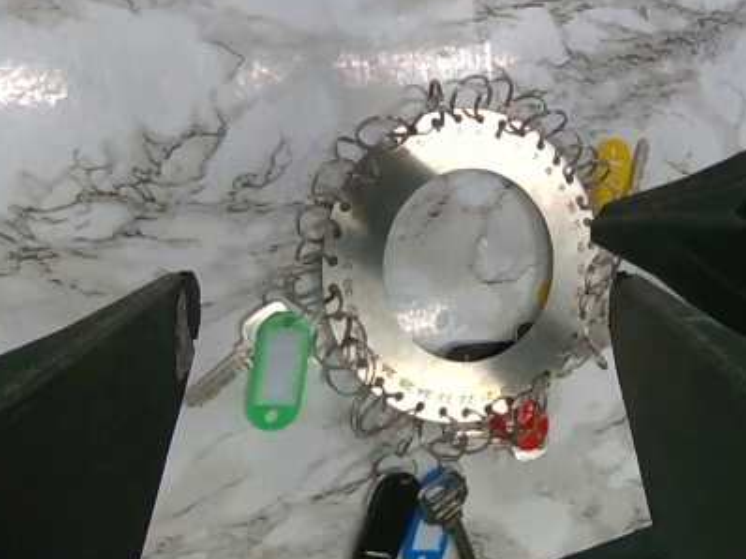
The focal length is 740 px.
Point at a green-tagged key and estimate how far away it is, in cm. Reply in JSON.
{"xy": [283, 334], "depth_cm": 29.9}
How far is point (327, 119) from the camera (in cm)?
30.3
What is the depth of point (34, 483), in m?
0.089
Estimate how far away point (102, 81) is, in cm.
26.4
